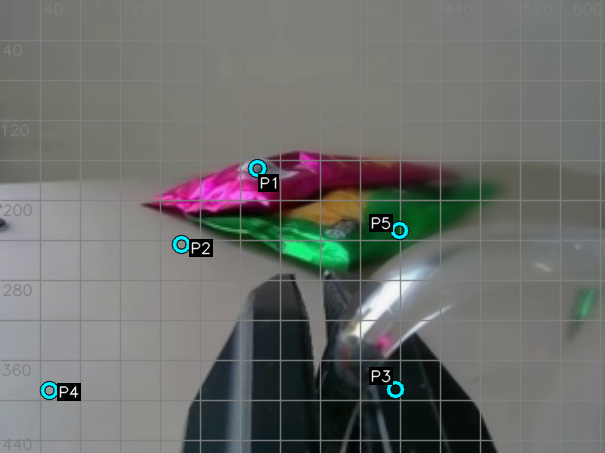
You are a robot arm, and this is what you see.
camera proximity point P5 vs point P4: point P4
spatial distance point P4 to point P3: 15.5 centimeters
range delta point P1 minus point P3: 29.8 centimeters
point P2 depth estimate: 33.1 centimeters
